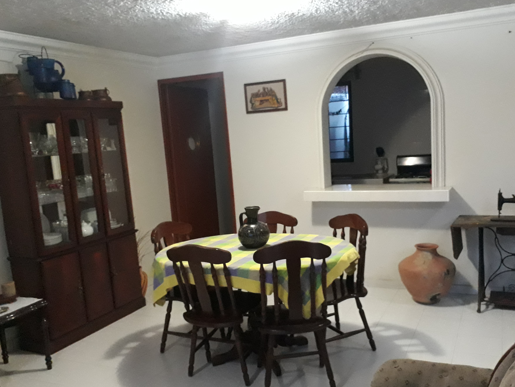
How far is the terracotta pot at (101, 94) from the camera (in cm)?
427.4
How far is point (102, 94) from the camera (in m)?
4.20
